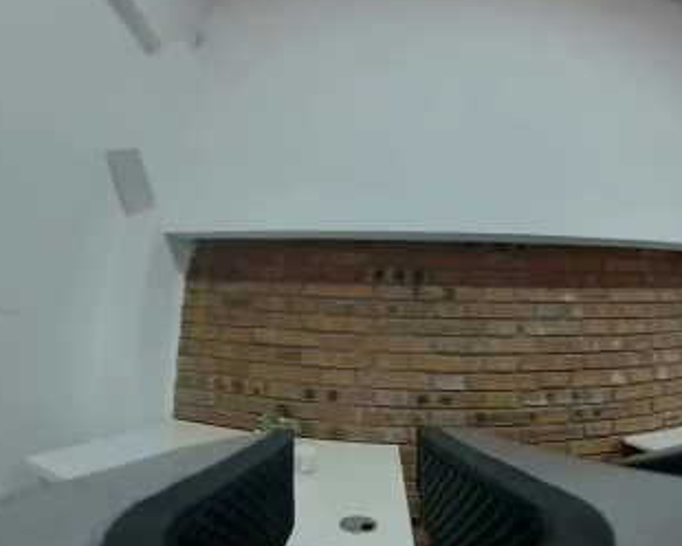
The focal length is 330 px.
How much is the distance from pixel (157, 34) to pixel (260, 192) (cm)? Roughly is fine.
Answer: 82 cm
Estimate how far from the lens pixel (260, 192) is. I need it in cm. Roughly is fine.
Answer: 109 cm
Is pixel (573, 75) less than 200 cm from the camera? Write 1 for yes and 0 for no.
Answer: 1
